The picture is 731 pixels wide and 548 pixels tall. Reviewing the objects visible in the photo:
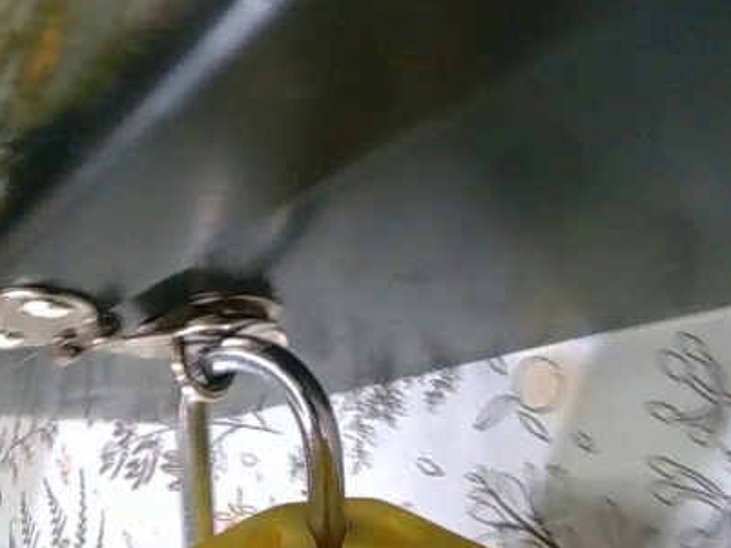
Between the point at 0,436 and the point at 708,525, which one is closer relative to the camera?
the point at 708,525

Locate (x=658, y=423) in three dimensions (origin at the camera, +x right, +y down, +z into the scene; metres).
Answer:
(0.040, 0.021, 0.101)

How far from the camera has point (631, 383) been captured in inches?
4.13

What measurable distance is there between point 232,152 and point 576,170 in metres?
0.030

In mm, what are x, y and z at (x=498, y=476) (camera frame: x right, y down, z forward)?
(22, 34, 119)

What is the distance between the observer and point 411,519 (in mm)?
84

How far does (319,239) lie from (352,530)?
0.112 feet

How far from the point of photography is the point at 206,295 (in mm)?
90

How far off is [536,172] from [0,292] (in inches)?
2.38

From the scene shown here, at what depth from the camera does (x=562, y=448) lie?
0.111 metres

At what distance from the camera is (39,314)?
84mm

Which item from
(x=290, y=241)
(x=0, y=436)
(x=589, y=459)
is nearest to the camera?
(x=290, y=241)

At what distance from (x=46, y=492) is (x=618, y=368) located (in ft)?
0.841

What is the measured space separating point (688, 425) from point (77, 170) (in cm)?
8.3

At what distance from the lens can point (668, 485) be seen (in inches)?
3.88

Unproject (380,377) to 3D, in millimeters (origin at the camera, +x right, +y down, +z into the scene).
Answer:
(3, 20, 137)

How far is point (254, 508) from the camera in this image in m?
0.171

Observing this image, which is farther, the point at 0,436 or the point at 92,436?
the point at 0,436

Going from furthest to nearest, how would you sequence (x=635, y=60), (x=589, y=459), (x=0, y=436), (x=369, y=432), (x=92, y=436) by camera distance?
1. (x=0, y=436)
2. (x=92, y=436)
3. (x=369, y=432)
4. (x=589, y=459)
5. (x=635, y=60)

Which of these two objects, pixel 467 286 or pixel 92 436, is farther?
pixel 92 436

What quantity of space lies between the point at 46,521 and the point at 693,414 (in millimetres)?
263

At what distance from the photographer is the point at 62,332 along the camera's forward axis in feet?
0.295

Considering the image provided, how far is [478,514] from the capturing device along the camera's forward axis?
0.121 m
